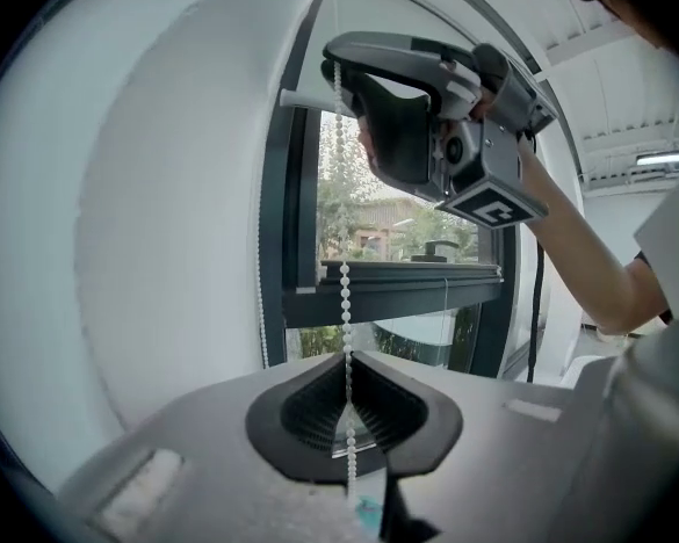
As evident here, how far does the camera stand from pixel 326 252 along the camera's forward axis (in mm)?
317

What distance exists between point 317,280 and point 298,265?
0.136 ft

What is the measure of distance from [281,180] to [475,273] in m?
0.552

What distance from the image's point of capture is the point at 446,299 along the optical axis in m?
0.408

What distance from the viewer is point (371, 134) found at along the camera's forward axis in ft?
0.395

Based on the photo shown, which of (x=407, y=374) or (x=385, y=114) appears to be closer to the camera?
(x=407, y=374)

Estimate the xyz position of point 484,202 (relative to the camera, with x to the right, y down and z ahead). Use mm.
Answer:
(97, -46, 93)

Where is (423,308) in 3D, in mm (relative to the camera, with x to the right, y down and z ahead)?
(197, 87, 386)

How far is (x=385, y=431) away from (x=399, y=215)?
0.409 m

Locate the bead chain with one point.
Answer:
(344, 279)

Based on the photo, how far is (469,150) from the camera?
77 millimetres

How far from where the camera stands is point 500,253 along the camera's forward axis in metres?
0.477

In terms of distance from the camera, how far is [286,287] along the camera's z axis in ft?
0.943

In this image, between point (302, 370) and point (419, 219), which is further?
point (419, 219)

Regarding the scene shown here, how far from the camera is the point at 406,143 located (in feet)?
0.383

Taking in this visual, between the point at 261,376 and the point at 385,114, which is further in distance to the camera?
the point at 385,114

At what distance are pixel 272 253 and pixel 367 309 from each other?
0.675 ft

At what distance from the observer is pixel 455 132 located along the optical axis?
82mm
